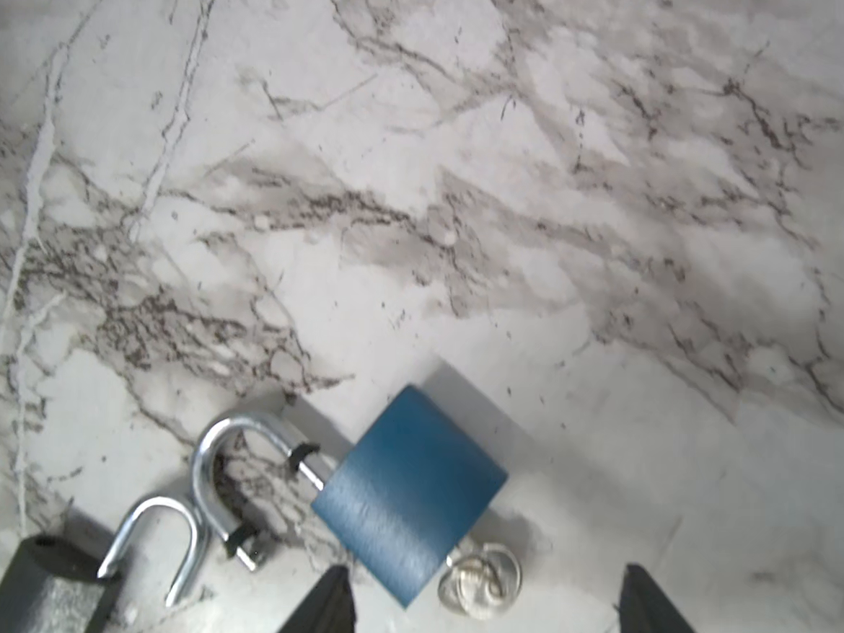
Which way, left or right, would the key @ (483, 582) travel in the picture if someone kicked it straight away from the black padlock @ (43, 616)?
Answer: Right.
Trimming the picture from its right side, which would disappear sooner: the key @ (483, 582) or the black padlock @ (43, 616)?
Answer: The key.
